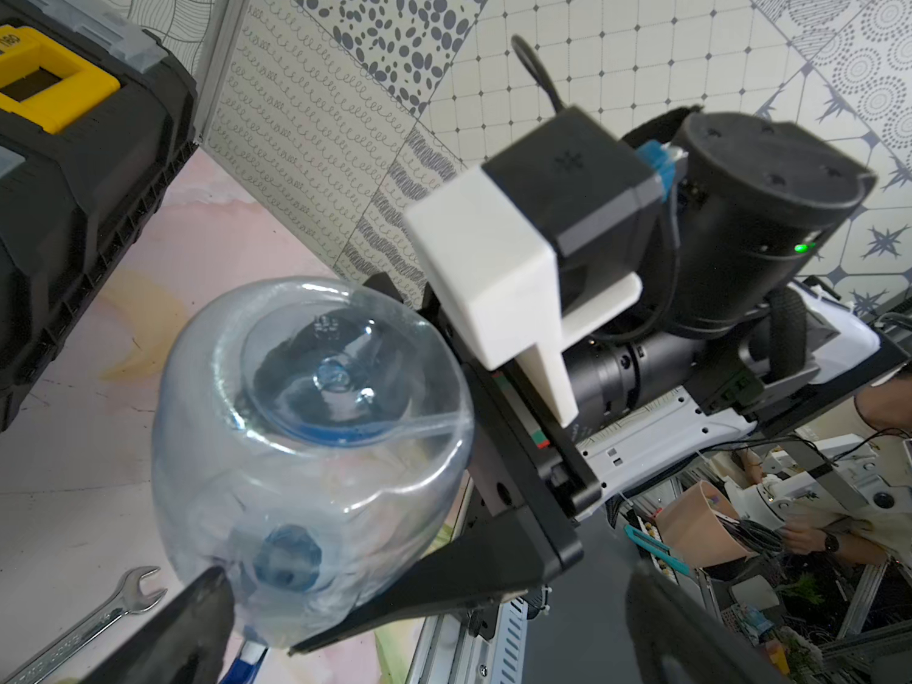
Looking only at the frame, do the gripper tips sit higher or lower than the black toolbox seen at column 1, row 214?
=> lower
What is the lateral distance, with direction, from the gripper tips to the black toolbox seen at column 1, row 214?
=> left 23.5 cm
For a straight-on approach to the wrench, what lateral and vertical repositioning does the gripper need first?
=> left 21.9 cm, down 19.6 cm
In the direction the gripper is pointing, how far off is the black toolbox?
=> 17.1 cm
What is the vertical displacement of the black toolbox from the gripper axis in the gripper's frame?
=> up 5.1 cm
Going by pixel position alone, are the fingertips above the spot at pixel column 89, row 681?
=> yes
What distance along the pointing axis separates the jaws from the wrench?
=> 12.7 cm
